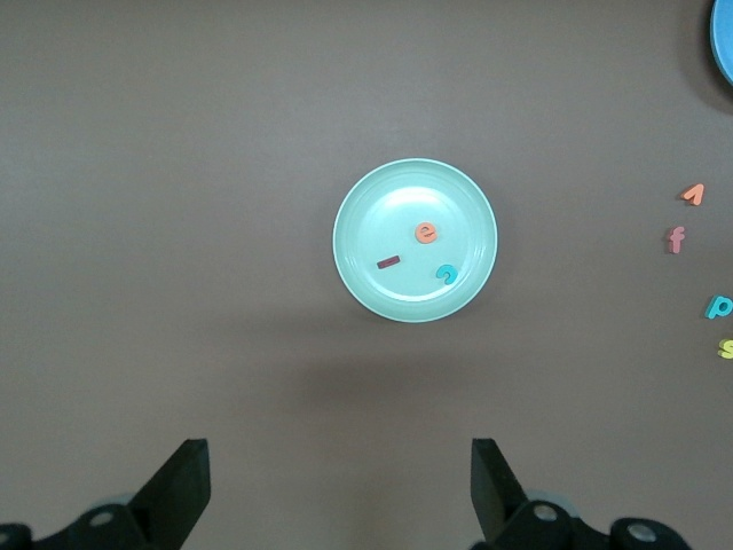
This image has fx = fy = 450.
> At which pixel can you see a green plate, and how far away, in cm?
<395, 203>, 54.6cm
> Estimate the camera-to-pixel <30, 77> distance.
About 53.4cm.
